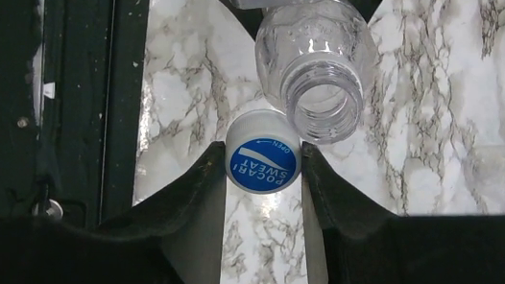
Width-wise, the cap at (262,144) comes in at 2.6 centimetres.
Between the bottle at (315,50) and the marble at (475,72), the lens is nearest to the bottle.
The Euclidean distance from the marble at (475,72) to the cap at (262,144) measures 38.8 centimetres.
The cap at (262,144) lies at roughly 13.1 centimetres from the camera.
